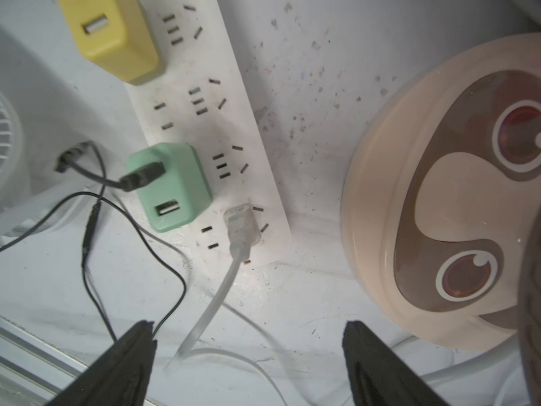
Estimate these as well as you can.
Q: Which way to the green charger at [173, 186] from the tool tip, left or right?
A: I'd say left.
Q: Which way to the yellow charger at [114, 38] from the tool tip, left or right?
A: I'd say left.
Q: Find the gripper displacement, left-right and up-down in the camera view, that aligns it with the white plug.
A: Slide 0.9 cm to the left and 1.2 cm up.
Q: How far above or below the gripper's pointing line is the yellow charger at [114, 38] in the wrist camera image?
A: The yellow charger at [114, 38] is 10.5 cm up.
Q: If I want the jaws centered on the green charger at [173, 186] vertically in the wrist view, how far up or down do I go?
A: Target offset 4.4 cm up.
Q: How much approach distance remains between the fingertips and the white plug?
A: The white plug: 6.0 cm.
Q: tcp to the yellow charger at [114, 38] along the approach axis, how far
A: Approximately 6.4 cm.
